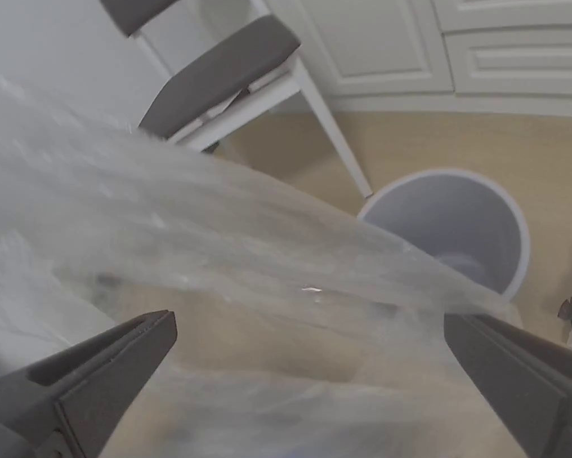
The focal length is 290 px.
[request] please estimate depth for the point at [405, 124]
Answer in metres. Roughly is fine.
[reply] roughly 0.77 m
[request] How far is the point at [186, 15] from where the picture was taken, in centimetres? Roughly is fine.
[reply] roughly 92 cm
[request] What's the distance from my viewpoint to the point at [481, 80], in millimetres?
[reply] roughly 549 mm
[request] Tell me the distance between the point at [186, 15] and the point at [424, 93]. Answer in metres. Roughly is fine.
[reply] roughly 0.94 m
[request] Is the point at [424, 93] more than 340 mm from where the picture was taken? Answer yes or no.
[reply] yes
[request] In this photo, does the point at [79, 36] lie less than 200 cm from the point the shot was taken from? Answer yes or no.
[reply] yes
